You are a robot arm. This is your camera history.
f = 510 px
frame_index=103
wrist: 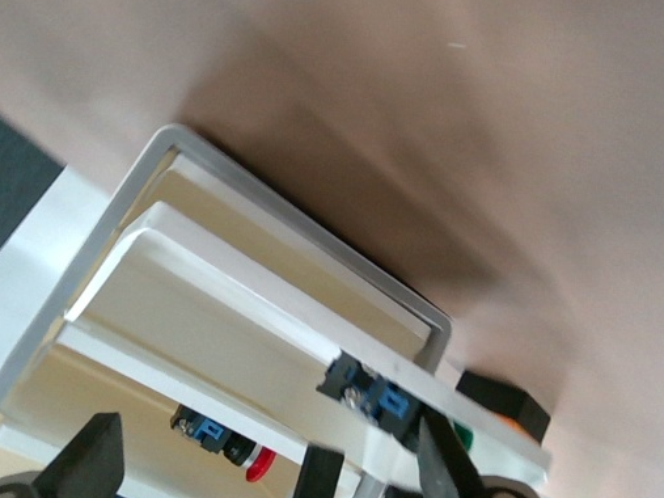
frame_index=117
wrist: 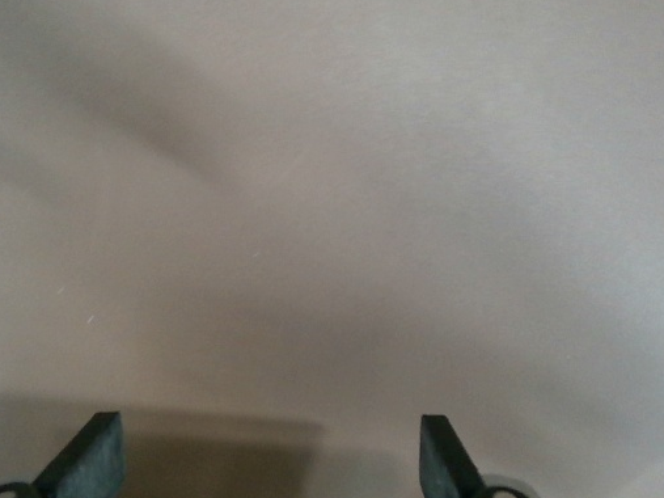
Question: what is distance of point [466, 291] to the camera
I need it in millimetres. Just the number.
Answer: 346

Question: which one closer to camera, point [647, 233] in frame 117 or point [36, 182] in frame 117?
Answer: point [36, 182] in frame 117

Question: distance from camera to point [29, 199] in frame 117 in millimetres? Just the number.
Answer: 258

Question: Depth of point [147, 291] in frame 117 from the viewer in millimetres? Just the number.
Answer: 300

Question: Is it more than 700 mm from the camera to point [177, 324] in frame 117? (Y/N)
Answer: N

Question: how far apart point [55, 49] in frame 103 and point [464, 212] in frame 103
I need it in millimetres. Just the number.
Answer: 307

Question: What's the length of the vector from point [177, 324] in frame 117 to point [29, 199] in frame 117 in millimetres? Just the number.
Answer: 113

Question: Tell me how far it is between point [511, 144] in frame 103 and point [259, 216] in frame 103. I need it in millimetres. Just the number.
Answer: 204

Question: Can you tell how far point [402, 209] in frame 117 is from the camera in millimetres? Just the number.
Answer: 304

